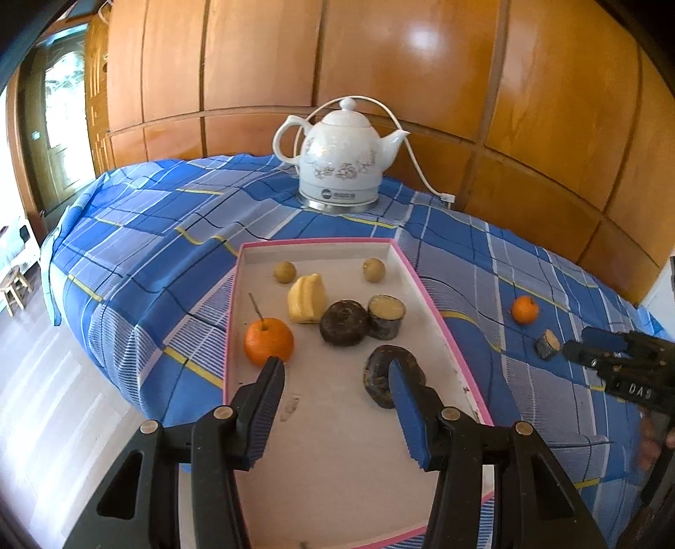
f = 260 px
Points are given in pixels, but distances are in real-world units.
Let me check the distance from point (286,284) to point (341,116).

My estimate is 29.5 cm.

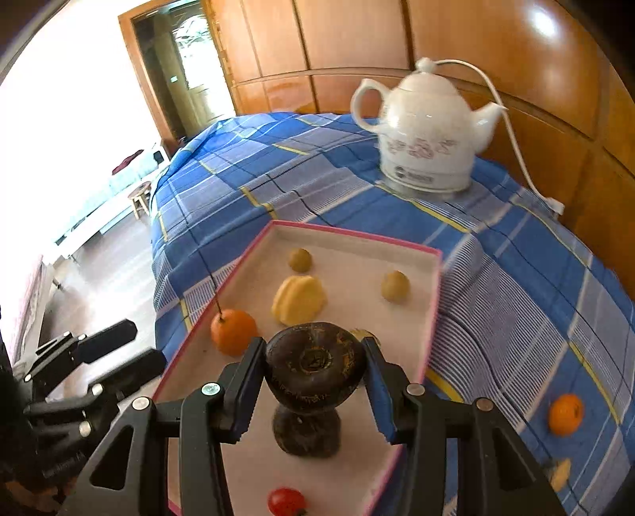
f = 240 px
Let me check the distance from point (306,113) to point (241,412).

My estimate is 90.5 cm.

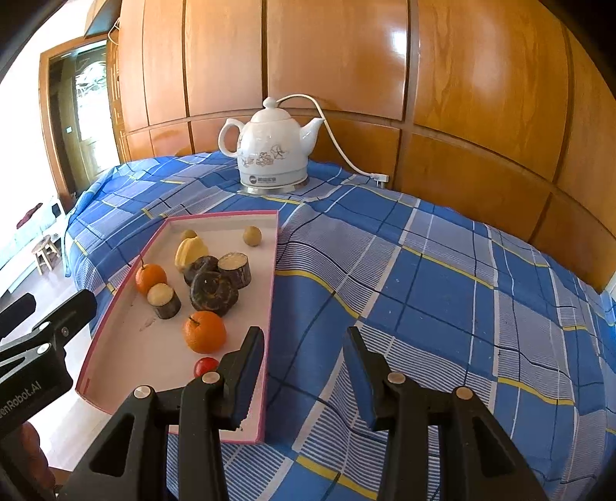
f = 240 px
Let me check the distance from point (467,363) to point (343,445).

My estimate is 15.6 cm.

